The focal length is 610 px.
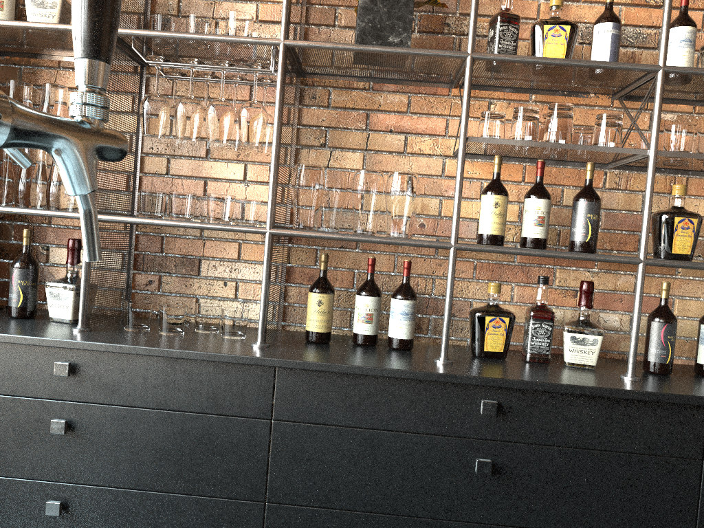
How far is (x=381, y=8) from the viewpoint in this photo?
1.86m

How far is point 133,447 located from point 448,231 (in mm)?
1254

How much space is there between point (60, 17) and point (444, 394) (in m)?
1.70

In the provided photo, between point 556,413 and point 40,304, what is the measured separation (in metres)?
1.85

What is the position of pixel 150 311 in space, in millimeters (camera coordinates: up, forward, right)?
(-153, 1981, -656)

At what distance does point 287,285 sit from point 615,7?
153cm

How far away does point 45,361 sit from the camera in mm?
1781

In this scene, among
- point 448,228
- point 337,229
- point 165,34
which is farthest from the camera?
point 448,228

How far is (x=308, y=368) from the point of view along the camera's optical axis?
171cm

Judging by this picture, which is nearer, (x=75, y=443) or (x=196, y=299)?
(x=75, y=443)

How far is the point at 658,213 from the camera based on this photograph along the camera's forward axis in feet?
6.40

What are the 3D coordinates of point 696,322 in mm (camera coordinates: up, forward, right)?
(-207, 2171, 1226)

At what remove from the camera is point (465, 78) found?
1820 millimetres

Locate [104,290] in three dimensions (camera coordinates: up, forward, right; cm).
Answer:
(-10, 227, -92)

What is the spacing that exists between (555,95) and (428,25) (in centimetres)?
51

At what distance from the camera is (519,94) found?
2170 millimetres

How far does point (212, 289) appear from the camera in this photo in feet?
7.36

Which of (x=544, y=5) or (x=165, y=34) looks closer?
(x=165, y=34)

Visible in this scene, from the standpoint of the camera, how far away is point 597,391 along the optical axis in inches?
66.3

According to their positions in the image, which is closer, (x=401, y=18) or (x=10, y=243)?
(x=401, y=18)

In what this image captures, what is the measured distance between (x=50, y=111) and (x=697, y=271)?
7.49 ft

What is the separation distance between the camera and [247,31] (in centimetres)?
191

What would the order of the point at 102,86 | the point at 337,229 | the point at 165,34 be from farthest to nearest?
the point at 337,229 > the point at 165,34 > the point at 102,86
